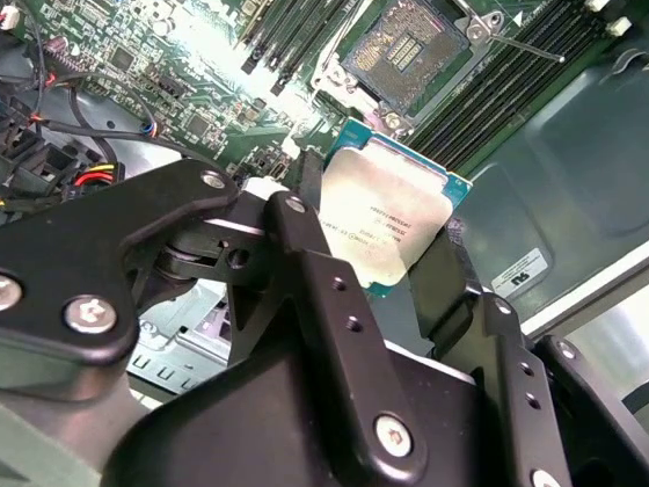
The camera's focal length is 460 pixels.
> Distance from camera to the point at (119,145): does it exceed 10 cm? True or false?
True.
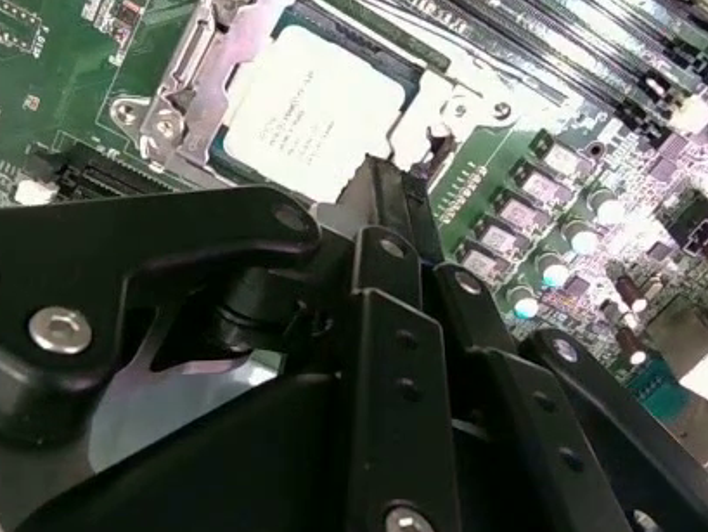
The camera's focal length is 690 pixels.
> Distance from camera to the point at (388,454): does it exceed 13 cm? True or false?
False.
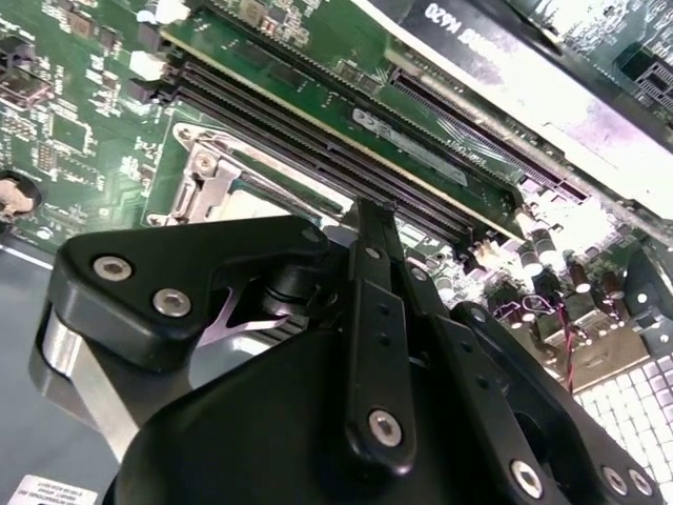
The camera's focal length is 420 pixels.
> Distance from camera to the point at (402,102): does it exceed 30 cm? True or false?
False.
